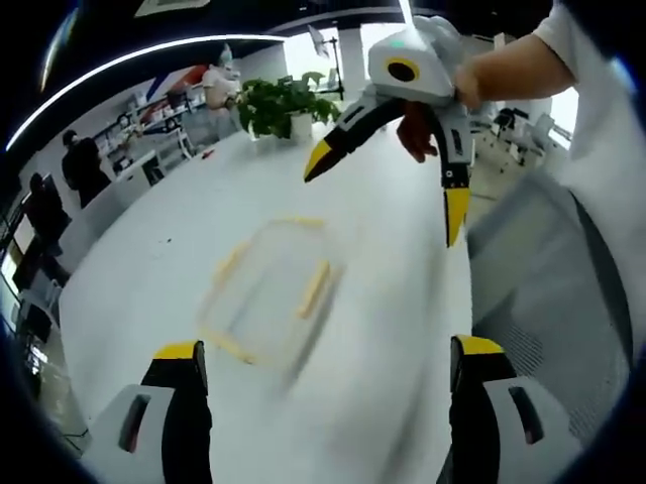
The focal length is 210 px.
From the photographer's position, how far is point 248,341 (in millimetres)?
234

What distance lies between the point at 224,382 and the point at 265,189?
0.44 metres

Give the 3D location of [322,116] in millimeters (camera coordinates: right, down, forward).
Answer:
(-22, -469, 696)

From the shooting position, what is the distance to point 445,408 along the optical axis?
147 millimetres

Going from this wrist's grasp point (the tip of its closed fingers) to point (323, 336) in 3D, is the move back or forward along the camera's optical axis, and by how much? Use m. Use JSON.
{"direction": "forward", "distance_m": 0.109}

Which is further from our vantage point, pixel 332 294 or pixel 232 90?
pixel 232 90

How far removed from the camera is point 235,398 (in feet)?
0.59

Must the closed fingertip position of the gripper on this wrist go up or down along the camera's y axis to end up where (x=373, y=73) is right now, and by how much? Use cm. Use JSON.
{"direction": "up", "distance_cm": 20.2}

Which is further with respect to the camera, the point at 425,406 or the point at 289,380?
the point at 289,380

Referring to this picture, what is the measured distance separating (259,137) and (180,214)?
0.58 metres

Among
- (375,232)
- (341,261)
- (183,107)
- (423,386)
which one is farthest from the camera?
(183,107)

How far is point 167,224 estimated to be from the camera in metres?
0.47

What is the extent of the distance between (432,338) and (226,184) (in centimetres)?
63.3

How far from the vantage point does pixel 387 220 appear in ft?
1.21

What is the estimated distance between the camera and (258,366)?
21.0 centimetres

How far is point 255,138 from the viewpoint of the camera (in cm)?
88.4

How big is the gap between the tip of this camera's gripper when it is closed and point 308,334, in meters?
0.13

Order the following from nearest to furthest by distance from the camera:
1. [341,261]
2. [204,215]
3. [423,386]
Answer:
[423,386] < [341,261] < [204,215]

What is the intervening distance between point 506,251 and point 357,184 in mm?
339

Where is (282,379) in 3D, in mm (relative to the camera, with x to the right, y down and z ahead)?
(-51, 151, 198)

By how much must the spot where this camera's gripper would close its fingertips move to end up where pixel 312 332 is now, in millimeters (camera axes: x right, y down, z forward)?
(-16, 56, 114)

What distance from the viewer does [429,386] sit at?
0.17 meters

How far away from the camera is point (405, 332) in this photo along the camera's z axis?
224mm

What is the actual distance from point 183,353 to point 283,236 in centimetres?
30.2

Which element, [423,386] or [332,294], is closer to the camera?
[423,386]

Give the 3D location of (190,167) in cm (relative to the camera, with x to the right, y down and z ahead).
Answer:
(-65.6, -35.6, 81.8)

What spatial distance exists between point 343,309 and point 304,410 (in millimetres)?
134
